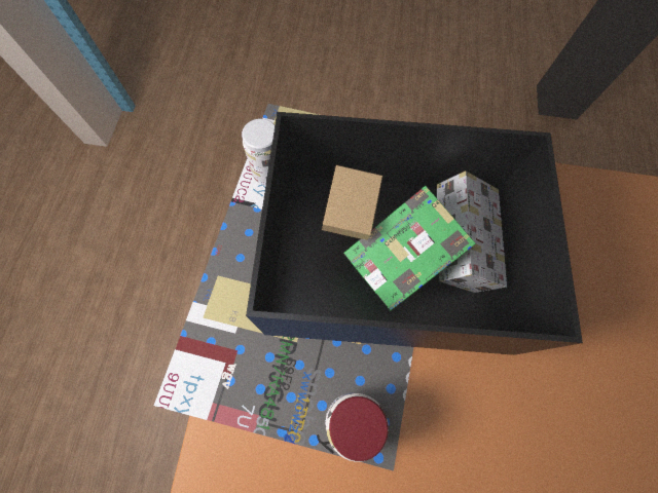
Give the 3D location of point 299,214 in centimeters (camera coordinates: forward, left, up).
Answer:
(68.5, 5.3, 5.8)

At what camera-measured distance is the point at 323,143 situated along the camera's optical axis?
2.002ft

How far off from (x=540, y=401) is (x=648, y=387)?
0.18 m

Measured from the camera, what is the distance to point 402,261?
21.38 inches

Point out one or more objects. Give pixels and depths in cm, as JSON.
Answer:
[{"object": "box", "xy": [409, 248], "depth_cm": 54.2}, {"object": "jar", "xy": [357, 426], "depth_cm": 48.0}]

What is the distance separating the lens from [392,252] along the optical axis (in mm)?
545

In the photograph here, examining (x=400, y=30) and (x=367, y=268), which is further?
(x=400, y=30)

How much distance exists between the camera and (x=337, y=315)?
62.3cm

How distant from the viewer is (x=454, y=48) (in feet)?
6.86

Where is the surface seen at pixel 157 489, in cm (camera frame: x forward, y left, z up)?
(133.8, 59.9, -85.1)

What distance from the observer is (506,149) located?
590mm

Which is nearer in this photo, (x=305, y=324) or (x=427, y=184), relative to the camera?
(x=305, y=324)

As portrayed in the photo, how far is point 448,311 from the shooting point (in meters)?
0.63

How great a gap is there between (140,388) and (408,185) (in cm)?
131.2

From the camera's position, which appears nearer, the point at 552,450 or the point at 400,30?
the point at 552,450

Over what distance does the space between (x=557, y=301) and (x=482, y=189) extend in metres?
0.22

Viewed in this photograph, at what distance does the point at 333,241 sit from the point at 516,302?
31.0 cm

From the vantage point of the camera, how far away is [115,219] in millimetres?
1691
